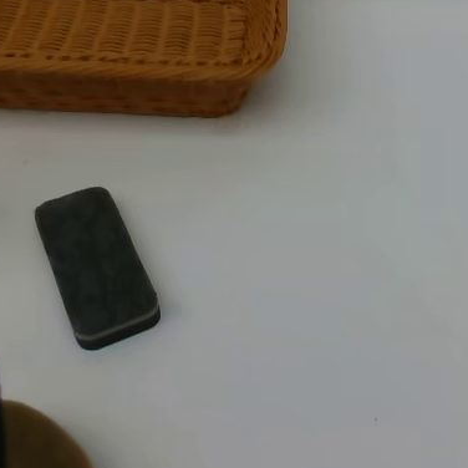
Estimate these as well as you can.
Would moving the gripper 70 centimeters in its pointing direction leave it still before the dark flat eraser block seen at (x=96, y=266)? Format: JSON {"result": false}
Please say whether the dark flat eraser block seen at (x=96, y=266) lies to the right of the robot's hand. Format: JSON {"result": false}
